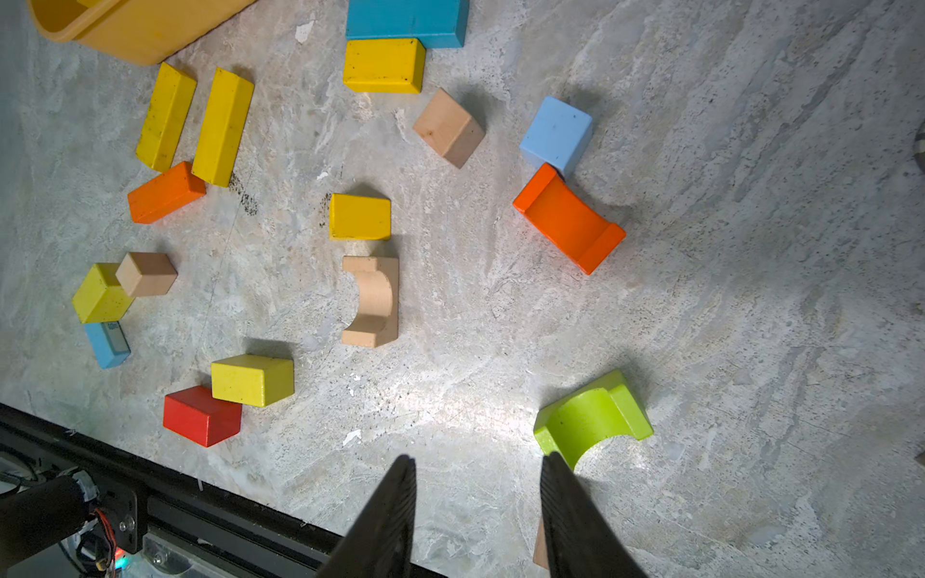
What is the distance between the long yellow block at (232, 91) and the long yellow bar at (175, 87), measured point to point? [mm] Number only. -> 73
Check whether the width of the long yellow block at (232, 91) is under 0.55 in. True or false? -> false
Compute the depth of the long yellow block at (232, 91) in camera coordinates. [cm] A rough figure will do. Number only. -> 28
